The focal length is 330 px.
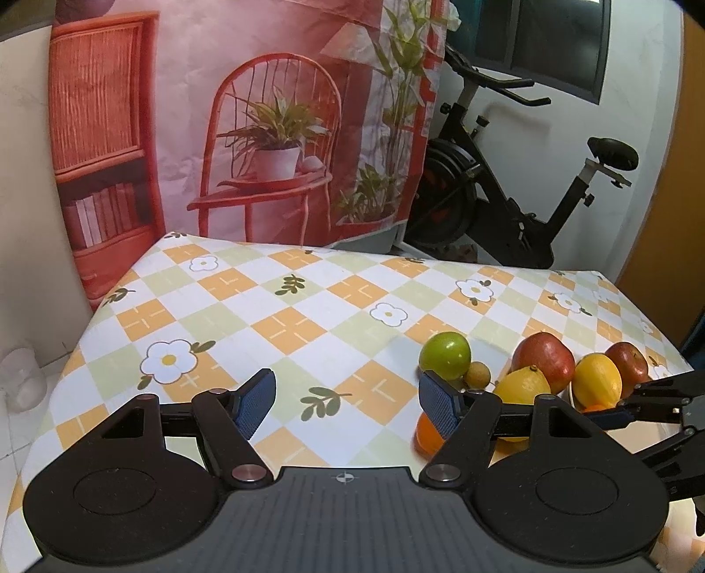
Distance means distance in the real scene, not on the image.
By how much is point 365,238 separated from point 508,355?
94.9 centimetres

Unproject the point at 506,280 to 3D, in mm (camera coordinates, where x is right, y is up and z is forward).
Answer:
(256, 27, 478)

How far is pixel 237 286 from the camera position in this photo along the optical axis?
1.230 ft

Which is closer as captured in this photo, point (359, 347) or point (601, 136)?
point (359, 347)

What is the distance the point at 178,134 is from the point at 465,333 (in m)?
0.629

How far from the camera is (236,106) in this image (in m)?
0.606

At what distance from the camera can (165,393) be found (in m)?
0.238

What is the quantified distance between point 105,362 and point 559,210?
1.348 metres

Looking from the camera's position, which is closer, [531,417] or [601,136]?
[531,417]

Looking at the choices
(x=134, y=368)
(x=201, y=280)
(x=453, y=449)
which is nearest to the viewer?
(x=453, y=449)

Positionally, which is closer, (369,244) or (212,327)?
(212,327)

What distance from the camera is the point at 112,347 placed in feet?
0.868

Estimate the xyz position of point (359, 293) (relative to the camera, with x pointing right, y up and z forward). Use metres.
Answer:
(0.018, 0.006, 0.396)

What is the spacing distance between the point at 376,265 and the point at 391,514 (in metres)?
0.420

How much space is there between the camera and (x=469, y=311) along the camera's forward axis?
396 mm

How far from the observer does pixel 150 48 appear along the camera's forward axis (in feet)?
1.283

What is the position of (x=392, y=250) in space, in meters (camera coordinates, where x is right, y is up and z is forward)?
(0.206, 0.207, 1.415)

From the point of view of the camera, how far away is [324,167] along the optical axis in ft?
2.952

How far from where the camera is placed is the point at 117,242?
54.9 cm

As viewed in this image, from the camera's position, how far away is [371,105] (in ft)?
2.943

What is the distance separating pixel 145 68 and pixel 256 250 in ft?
1.409

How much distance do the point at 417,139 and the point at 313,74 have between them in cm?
57.6

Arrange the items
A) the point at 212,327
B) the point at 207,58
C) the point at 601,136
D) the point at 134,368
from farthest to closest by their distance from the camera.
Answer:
the point at 601,136, the point at 207,58, the point at 212,327, the point at 134,368
